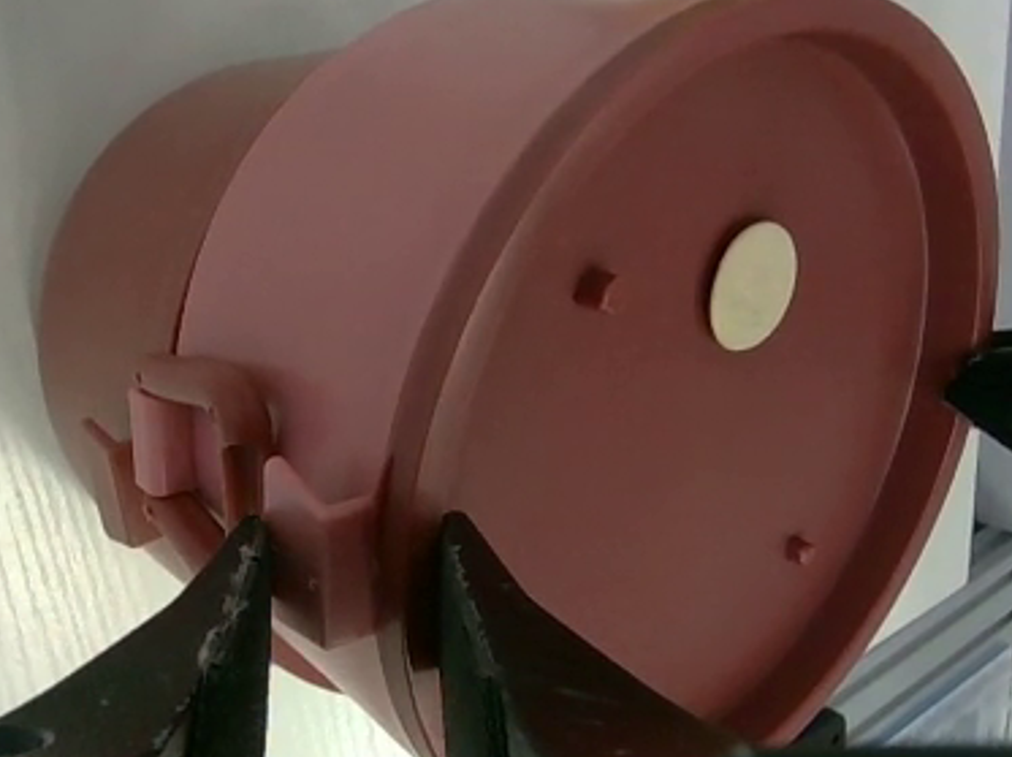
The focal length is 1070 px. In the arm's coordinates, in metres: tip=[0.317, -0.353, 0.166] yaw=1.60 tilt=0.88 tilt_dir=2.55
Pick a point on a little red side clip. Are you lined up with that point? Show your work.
Little red side clip: pixel (191, 440)
Spot straight below the gripper: (351, 539)
Gap right in the picture ≈ -0.012 m
Gap up in the picture ≈ 0.011 m
Picture right, in the arm's axes = (cos(yaw), sin(yaw)) = (cos(1.60), sin(1.60)) = (-0.029, 1.000)
Picture up, in the arm's axes = (-sin(yaw), cos(yaw)) = (-1.000, -0.029)
Move = gap right · picture right + gap up · picture up = -0.012 · (-0.029, 1.000) + 0.011 · (-1.000, -0.029) = (-0.011, -0.012) m
Goal = tip + move = (0.317, -0.353) + (-0.011, -0.012) = (0.306, -0.365) m
Length of the move = √((-0.011)² + (-0.012)²) = 0.016 m
Lined up (within 0.02 m)? 0.016 < 0.02, so yes
